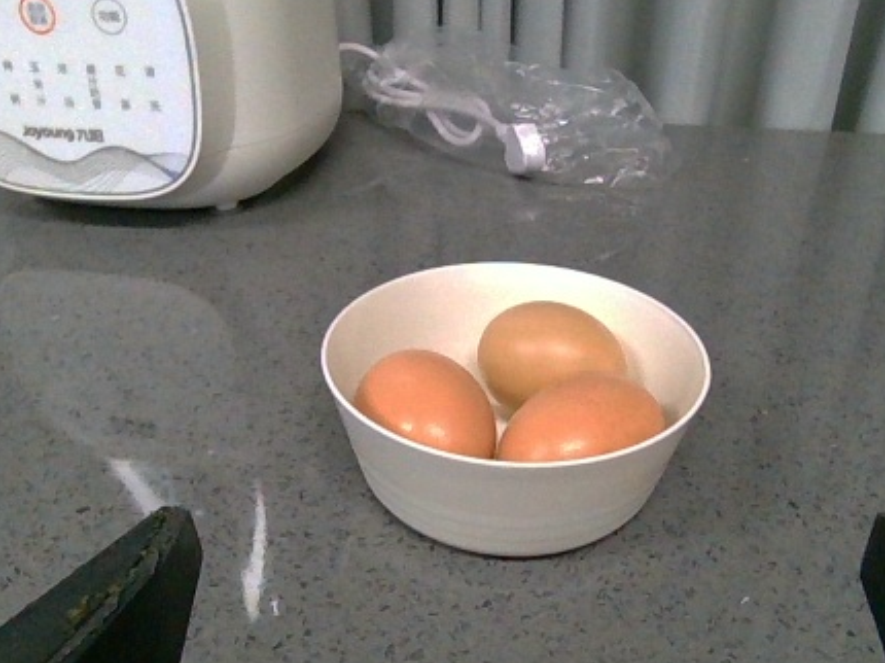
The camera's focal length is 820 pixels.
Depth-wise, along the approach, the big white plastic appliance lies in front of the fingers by 32.5 centimetres.
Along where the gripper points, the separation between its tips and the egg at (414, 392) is 12.7 centimetres.
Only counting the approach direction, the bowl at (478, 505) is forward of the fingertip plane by 9.2 centimetres.
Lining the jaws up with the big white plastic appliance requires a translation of 15.9 centimetres left and 2.0 centimetres up.
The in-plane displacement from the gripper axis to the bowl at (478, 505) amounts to 0.1 centimetres left and 7.5 centimetres down.
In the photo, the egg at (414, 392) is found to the left of the gripper.
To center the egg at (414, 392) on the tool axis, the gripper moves 1.9 centimetres left and 6.2 centimetres down.
